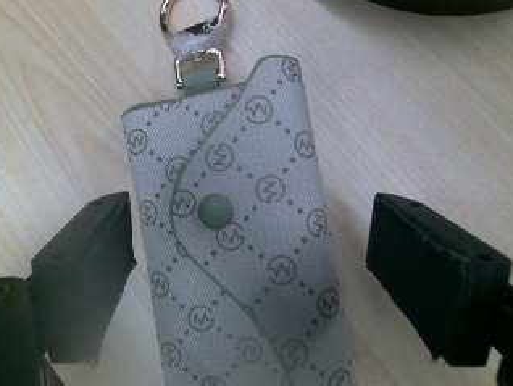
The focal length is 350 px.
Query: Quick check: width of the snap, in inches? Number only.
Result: 0.4
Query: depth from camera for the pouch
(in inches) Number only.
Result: 4.2
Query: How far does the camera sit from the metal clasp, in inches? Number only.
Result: 4.9
